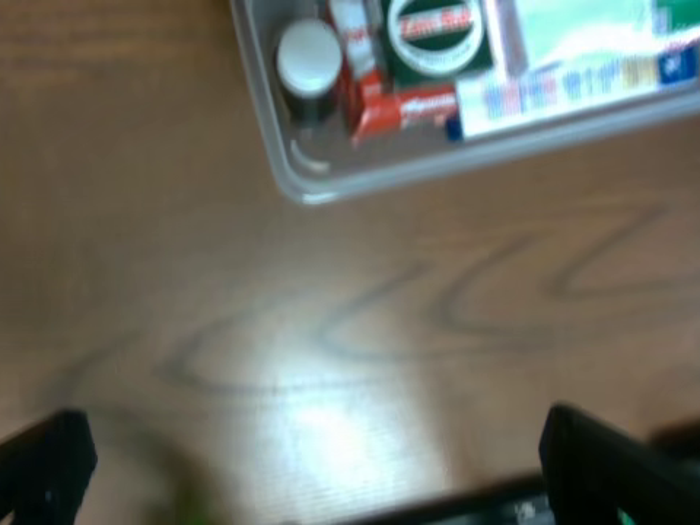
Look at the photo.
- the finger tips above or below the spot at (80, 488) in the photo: above
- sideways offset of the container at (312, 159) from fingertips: 6 mm right
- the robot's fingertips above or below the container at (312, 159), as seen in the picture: below
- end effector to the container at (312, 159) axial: 264 mm
